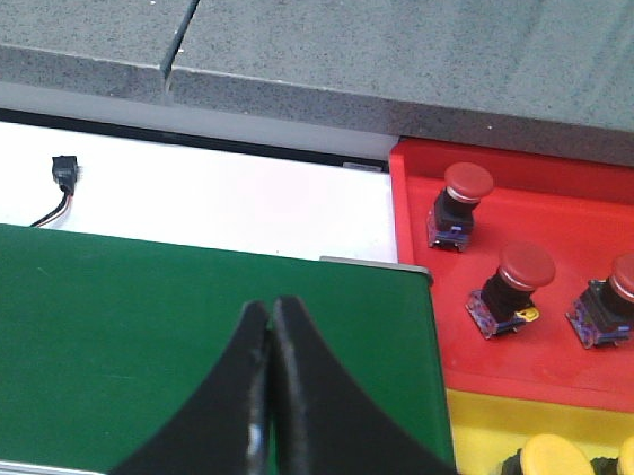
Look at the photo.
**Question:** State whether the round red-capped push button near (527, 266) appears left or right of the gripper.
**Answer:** To center on the round red-capped push button near (527, 266), the arm must translate right.

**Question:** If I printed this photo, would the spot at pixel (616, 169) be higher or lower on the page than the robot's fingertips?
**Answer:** In the photo, the spot at pixel (616, 169) appears higher than the robot's fingertips.

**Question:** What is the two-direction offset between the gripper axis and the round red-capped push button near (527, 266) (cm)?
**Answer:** In gripper coordinates, pointing the fingers straight at the round red-capped push button near (527, 266) calls for a shift of 17.2 centimetres right and 11.2 centimetres down.

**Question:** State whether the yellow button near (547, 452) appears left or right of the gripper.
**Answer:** To center on the yellow button near (547, 452), the arm must translate right.

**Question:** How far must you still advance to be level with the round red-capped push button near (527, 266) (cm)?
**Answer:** The gripper's remaining advance to be level with the round red-capped push button near (527, 266) is 24.5 centimetres.

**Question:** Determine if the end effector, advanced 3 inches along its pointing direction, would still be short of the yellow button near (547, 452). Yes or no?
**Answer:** Yes

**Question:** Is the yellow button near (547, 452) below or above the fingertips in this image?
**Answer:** The yellow button near (547, 452) appears below the fingertips in the image.

